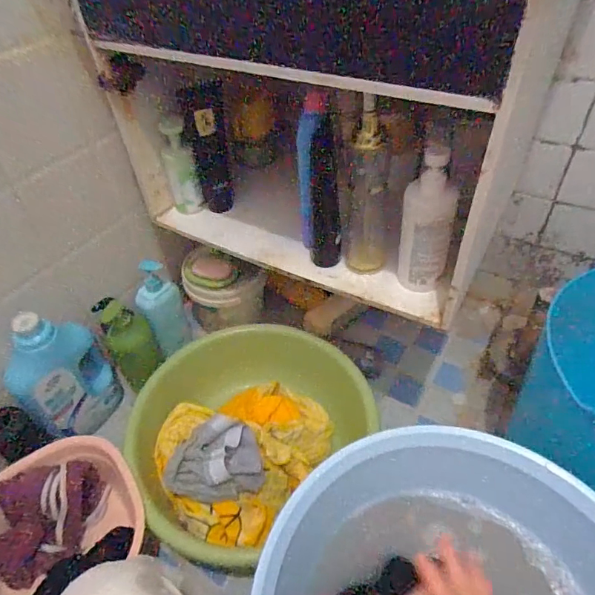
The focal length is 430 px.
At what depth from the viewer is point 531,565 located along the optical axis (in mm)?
494

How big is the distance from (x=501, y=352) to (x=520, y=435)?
0.175 meters

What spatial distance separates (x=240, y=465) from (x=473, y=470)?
1.100ft

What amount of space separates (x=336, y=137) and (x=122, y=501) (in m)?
0.678

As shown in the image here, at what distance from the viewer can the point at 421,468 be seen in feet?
1.872

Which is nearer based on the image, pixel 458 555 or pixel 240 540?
pixel 458 555

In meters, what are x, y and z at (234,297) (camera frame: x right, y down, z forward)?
(-0.135, -0.001, 0.916)

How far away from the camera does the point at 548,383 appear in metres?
0.850

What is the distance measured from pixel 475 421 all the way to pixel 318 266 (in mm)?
487

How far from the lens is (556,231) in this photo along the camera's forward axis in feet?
2.884

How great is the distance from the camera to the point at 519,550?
50.6 centimetres

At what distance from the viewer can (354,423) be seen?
2.469 ft

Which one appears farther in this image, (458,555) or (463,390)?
(463,390)

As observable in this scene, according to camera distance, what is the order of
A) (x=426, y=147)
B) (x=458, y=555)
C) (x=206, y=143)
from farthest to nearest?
(x=206, y=143), (x=426, y=147), (x=458, y=555)

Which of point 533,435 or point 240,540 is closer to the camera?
point 240,540

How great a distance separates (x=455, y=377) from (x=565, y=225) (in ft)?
1.246

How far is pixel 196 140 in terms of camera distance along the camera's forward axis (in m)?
0.741

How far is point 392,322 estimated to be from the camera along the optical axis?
3.175 ft

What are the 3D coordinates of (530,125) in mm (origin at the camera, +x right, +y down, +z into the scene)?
(423, -312, 785)

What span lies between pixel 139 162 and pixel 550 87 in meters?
0.719

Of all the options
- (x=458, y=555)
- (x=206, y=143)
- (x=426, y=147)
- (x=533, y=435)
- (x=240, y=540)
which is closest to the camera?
(x=458, y=555)

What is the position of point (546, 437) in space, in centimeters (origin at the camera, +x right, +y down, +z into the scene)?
(48.3, 27.1, 83.7)

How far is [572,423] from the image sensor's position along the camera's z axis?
81.3 centimetres
